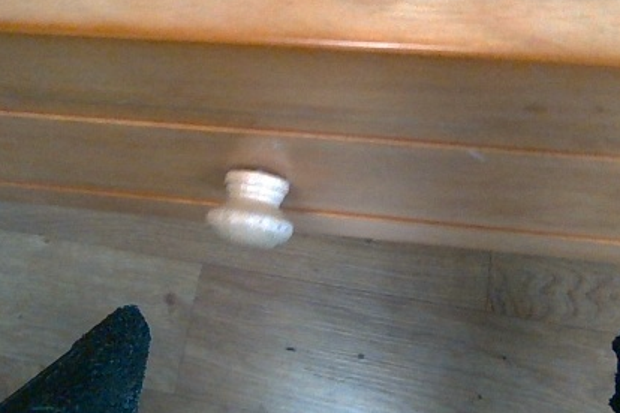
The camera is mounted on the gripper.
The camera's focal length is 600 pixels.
<question>I'd like to know the width of the knob. (Unit: inches)</question>
<answer>0.7</answer>
